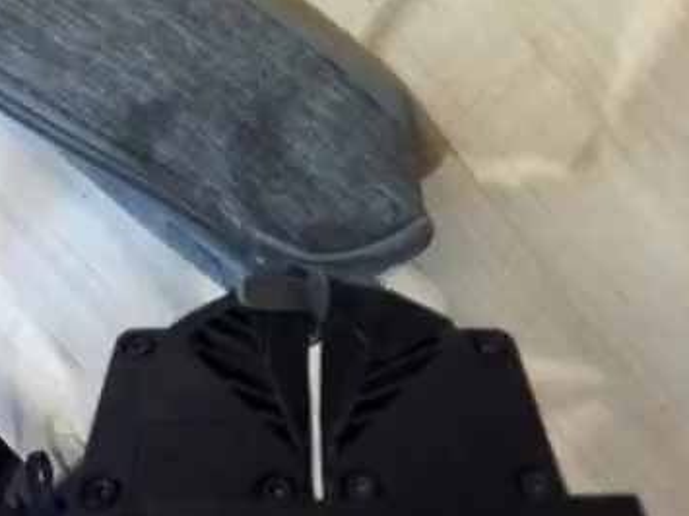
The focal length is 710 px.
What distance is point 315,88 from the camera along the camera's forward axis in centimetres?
22.2

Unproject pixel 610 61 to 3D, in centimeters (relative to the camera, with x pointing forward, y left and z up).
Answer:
(22.0, -8.1, 6.1)

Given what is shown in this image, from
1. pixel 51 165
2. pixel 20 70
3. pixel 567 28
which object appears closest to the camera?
pixel 20 70

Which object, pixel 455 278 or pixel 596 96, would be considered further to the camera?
pixel 455 278

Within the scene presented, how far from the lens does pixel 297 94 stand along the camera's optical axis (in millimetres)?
220

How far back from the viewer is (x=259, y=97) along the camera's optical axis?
0.709ft

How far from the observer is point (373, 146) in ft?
0.741

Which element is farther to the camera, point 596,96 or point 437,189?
point 437,189

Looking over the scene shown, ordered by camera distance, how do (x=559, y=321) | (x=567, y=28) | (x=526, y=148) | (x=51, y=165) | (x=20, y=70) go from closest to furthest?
(x=20, y=70) < (x=567, y=28) < (x=526, y=148) < (x=559, y=321) < (x=51, y=165)

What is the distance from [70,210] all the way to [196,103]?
0.153m

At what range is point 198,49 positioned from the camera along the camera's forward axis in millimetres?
213

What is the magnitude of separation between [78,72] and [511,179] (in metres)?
0.145

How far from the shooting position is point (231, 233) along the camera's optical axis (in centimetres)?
21.6

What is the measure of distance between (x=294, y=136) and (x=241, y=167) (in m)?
0.019

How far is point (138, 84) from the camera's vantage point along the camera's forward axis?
0.206m

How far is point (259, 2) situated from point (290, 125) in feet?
0.141

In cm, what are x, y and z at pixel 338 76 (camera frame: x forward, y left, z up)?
(22.7, 0.2, 5.8)

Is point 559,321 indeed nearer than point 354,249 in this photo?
No

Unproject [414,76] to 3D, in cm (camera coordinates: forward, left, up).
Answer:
(24.5, -2.4, 6.3)

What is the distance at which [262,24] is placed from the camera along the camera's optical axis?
22.3 centimetres

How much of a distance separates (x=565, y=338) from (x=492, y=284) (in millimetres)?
34

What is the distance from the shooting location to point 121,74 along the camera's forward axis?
0.205 meters

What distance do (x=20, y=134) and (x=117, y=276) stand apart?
8.0 cm
